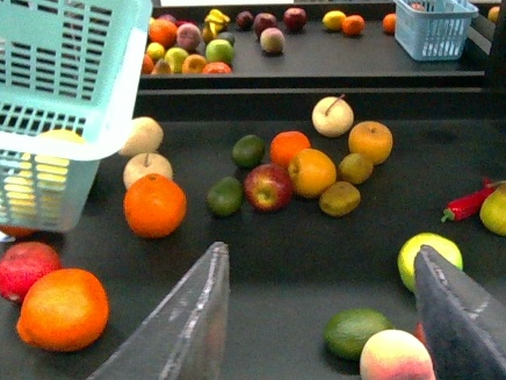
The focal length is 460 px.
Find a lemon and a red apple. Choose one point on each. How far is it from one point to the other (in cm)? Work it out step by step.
Lemon: pixel (334, 18), depth ≈ 172.3 cm
Red apple: pixel (268, 184), depth ≈ 75.2 cm
Gap in the image plane ≈ 60.7 cm
Depth gap = 172.3 - 75.2 = 97.1 cm
Straight-line distance = √(gap in the image plane² + depth gap²) = √(60.7² + 97.1²) = 114.5 cm
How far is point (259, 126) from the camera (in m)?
1.04
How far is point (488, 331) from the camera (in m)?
0.07
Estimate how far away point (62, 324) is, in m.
0.51
